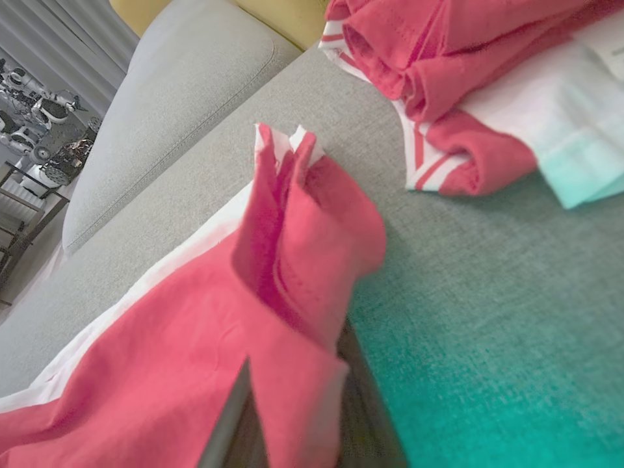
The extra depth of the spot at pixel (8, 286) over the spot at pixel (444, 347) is 194.7cm.
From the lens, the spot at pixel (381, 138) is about 15.5cm away.
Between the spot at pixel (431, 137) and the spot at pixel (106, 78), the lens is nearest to the spot at pixel (431, 137).
